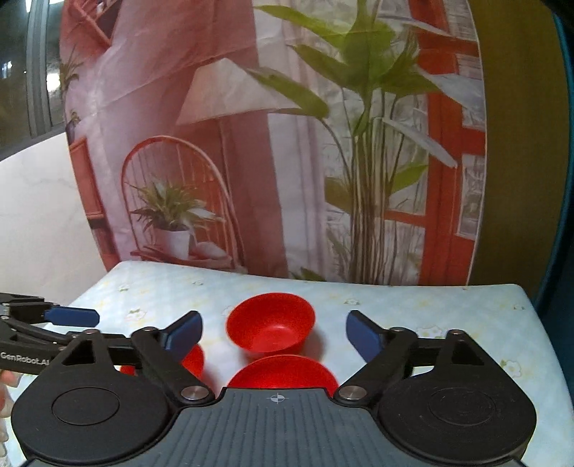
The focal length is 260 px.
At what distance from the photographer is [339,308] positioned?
416mm

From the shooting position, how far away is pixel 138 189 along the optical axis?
0.677 meters

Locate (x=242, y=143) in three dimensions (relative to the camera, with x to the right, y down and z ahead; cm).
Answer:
(-6.5, -21.2, 49.7)

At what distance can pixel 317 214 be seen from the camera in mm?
510

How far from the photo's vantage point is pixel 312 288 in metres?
0.486

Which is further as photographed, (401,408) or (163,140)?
(163,140)

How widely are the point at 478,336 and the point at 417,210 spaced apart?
23.6 cm

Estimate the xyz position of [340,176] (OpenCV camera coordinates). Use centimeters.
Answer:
(11.5, -13.2, 45.5)

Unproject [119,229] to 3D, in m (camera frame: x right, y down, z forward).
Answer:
(-0.533, -0.072, 0.808)

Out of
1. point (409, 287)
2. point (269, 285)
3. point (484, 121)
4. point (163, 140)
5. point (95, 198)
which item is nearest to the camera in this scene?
point (484, 121)

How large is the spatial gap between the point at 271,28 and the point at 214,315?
0.523 meters

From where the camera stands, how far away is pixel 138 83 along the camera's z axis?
51.3 centimetres

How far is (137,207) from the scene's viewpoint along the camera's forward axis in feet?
2.353

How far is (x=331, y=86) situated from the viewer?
382mm

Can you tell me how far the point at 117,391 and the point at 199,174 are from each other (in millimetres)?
577

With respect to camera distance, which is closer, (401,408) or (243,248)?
(401,408)

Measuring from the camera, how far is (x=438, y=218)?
406 mm

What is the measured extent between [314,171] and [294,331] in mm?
280

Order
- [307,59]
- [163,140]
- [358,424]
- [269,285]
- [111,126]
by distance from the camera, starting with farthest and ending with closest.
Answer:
1. [111,126]
2. [163,140]
3. [269,285]
4. [307,59]
5. [358,424]

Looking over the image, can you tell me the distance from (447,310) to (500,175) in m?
0.253

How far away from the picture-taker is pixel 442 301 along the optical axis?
37.9cm

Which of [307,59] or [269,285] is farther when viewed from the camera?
[269,285]

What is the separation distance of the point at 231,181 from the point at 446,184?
41.7 cm
